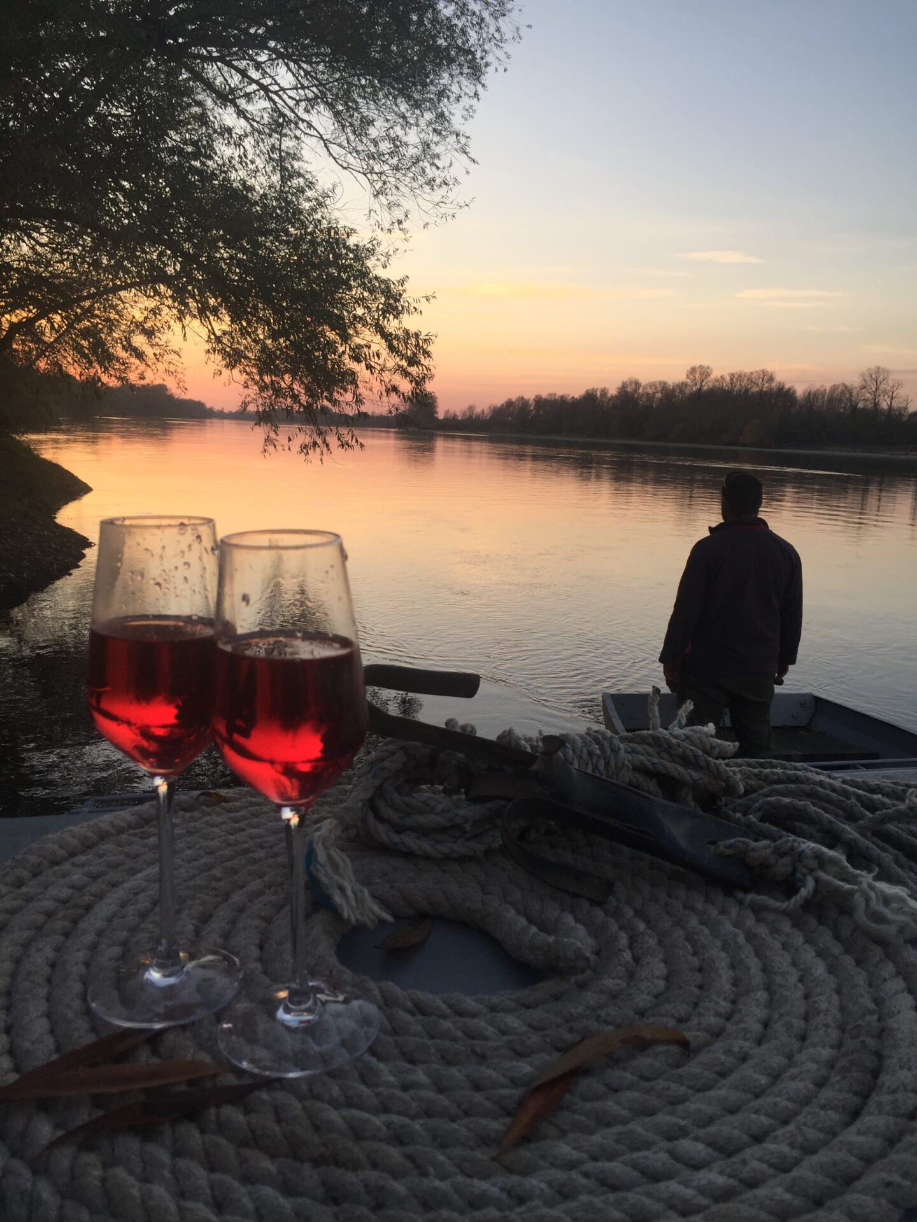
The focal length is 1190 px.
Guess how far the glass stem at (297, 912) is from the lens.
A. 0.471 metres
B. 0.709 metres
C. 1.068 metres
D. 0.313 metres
A.
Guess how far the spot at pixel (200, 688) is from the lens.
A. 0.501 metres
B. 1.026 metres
A.
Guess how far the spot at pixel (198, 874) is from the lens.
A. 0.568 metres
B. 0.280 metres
A.
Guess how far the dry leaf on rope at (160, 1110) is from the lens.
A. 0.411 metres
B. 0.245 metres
A.
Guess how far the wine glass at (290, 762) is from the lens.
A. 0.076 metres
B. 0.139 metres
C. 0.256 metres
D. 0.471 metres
D.
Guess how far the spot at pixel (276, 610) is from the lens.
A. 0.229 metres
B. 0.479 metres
B.
